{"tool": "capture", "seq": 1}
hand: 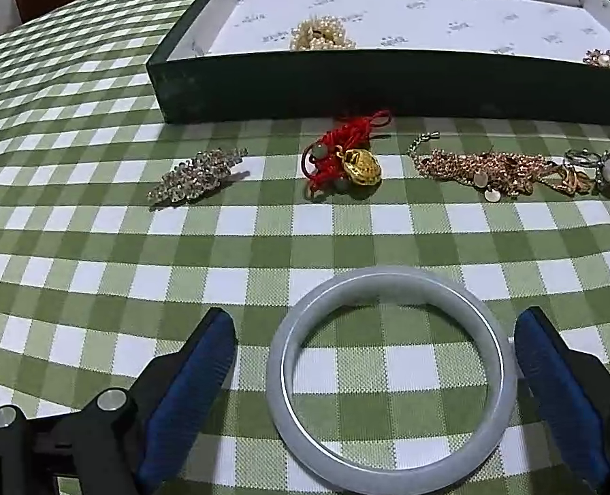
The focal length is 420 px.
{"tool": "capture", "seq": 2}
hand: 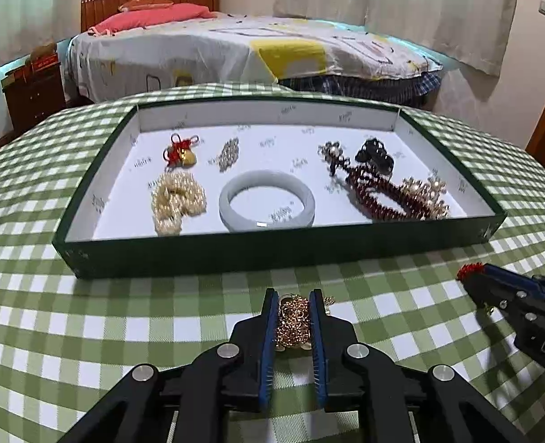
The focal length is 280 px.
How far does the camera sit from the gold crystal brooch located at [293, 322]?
11.9 centimeters.

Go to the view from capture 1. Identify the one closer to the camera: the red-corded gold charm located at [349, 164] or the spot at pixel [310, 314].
The spot at pixel [310, 314].

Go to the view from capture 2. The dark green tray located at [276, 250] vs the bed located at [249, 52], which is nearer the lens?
The dark green tray.

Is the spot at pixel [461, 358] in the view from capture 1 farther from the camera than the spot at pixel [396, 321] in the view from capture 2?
Nope.

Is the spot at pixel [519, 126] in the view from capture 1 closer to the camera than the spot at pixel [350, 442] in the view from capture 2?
Nope.

